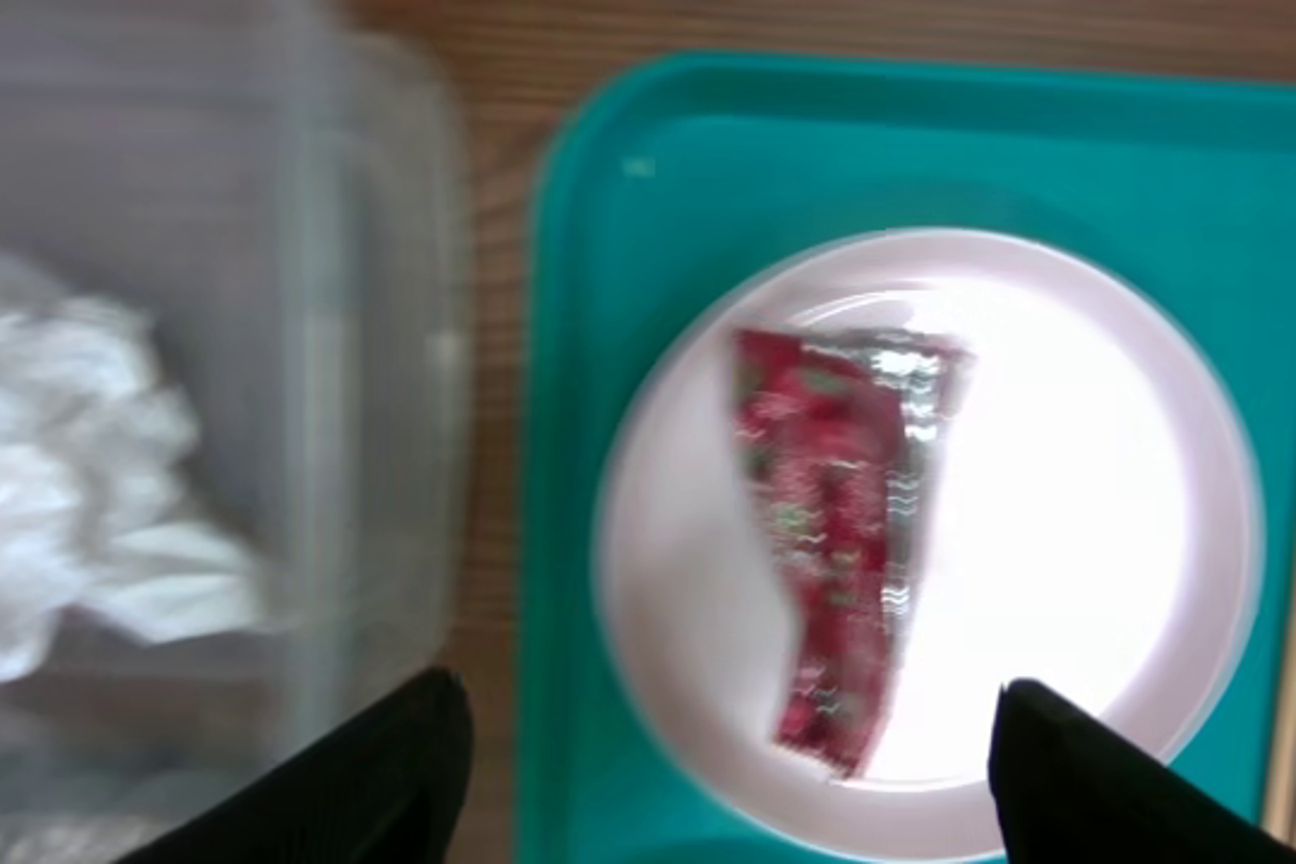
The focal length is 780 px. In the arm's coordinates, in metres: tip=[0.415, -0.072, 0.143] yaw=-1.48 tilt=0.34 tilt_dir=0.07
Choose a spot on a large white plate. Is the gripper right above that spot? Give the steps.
Large white plate: at (1093, 531)
Where the gripper would land: (726, 494)
Offset right in the picture ~ 0.112 m
Offset up in the picture ~ -0.011 m
Picture right, in the arm's axes = (cos(yaw), sin(yaw)) = (cos(-1.48), sin(-1.48)) = (0.091, -0.996)
Picture up, in the arm's axes = (-sin(yaw), cos(yaw)) = (0.996, 0.091)
Move = offset right * picture right + offset up * picture up = 0.112 * (0.091, -0.996) + (-0.011) * (0.996, 0.091) = (-0.001, -0.113) m
New position = tip + move = (0.415, -0.072) + (-0.001, -0.113) = (0.414, -0.185) m
Distance to move = sqrt((-0.001)**2 + (-0.113)**2) = 0.113 m
Lined up (within 0.02 m)? 0.113 >= 0.02, so no
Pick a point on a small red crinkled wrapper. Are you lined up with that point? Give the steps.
Small red crinkled wrapper: at (841, 392)
Where the gripper would land: (726, 494)
Offset right in the picture ~ 0.031 m
Offset up in the picture ~ 0.031 m
Picture right, in the arm's axes = (cos(yaw), sin(yaw)) = (cos(-1.48), sin(-1.48)) = (0.091, -0.996)
Picture up, in the arm's axes = (-sin(yaw), cos(yaw)) = (0.996, 0.091)
Move = offset right * picture right + offset up * picture up = 0.031 * (0.091, -0.996) + 0.031 * (0.996, 0.091) = (0.034, -0.028) m
New position = tip + move = (0.415, -0.072) + (0.034, -0.028) = (0.449, -0.100) m
Distance to move = sqrt(0.034**2 + (-0.028)**2) = 0.044 m
Lined up (within 0.02 m)? 0.044 >= 0.02, so no
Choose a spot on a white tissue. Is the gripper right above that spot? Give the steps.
White tissue: at (90, 536)
Where the gripper would land: (726, 494)
Offset right in the picture ~ -0.161 m
Offset up in the picture ~ -0.006 m
Picture right, in the arm's axes = (cos(yaw), sin(yaw)) = (cos(-1.48), sin(-1.48)) = (0.091, -0.996)
Picture up, in the arm's axes = (-sin(yaw), cos(yaw)) = (0.996, 0.091)
Move = offset right * picture right + offset up * picture up = -0.161 * (0.091, -0.996) + (-0.006) * (0.996, 0.091) = (-0.021, 0.160) m
New position = tip + move = (0.415, -0.072) + (-0.021, 0.160) = (0.394, 0.088) m
Distance to move = sqrt((-0.021)**2 + 0.160**2) = 0.161 m
Lined up (within 0.02 m)? 0.161 >= 0.02, so no
